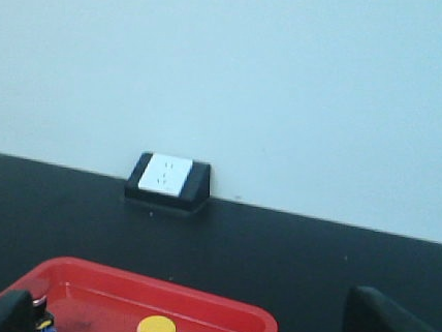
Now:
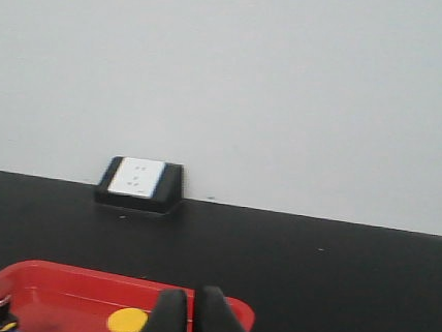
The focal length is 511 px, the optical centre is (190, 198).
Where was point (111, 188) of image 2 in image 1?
[140, 184]
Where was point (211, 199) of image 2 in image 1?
[237, 198]
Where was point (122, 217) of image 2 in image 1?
[150, 214]
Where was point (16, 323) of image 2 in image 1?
[51, 321]
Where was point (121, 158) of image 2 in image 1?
[150, 154]
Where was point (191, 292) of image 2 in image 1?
[217, 298]
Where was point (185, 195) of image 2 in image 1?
[212, 194]
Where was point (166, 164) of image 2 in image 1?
[194, 163]
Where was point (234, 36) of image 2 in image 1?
[269, 41]
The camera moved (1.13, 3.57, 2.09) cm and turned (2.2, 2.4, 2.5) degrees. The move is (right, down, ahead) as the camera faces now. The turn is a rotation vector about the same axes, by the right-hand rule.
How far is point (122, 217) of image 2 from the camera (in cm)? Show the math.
In image 1: (150, 214)
Lens distortion: small
With the camera's turn undone = (150, 214) rotated by (-2.2, -2.4, -2.5) degrees = (129, 236)
Disparity in y = 236 − 217 = 19 px
Pixels from centre = 236 − 198 = 38 px
Depth = (focal length × move down − pixels from centre × move ahead) ÷ disparity = (511 × 3.57 − 38 × 2.09) ÷ 19 = (1824.27 − 79.42) ÷ 19 = 1744.85 ÷ 19 = 91.8 cm
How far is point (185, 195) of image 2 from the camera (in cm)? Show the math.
In image 1: (212, 194)
Lens distortion: small
With the camera's turn undone = (212, 194) rotated by (-2.2, -2.4, -2.5) degrees = (191, 213)
Disparity in y = 213 − 195 = 18 px
Pixels from centre = 213 − 198 = 15 px
Depth = (focal length × move down − pixels from centre × move ahead) ÷ disparity = (511 × 3.57 − 15 × 2.09) ÷ 18 = (1824.27 − 31.35) ÷ 18 = 1792.92 ÷ 18 = 99.6 cm
